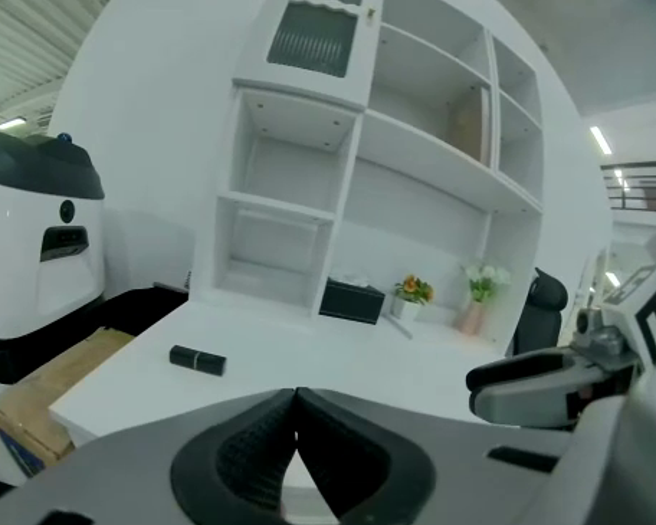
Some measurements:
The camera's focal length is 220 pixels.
Q: what is distance between the surface at <217, 202> and the surface at <304, 288>
Reply in plain English.
A: Close to 39.0 cm.
Q: what is distance between the surface at <341, 135> and the surface at <445, 265>
Reply in plain English.
A: Close to 61.3 cm.
Q: what is distance between the surface at <348, 156> and the surface at <354, 186>
Reply in plain English.
A: Close to 26.6 cm.
Q: In this picture, how far from the camera is the surface at <348, 156>? Reply in plain English.
A: The surface at <348, 156> sits about 46.3 cm away.
Q: Guess how far the surface at <217, 202> is from the lens. Reply in plain English.
A: I'd estimate 42.8 cm.
Q: Pick the nearer of the surface at <354, 186> and the surface at <315, 337>. Reply in plain English.
A: The surface at <315, 337> is nearer the lens.
Q: Which of the surface at <445, 265> and the surface at <304, 288> is at the greater distance from the camera? Reply in plain English.
A: Looks like the surface at <445, 265>.
Q: What's the z-distance of the surface at <341, 135> from the camera? Reply in plain English.
A: That's 55.8 cm.
